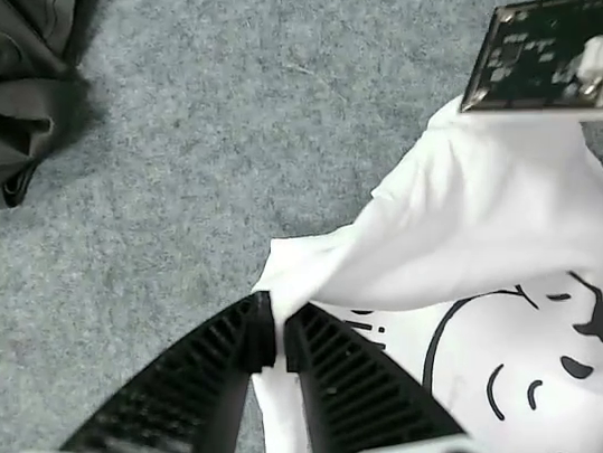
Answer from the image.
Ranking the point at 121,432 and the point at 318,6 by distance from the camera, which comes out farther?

the point at 318,6

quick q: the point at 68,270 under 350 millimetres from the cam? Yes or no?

yes

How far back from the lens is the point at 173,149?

245 millimetres

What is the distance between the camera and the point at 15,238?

254 millimetres

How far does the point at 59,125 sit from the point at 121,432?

188 millimetres

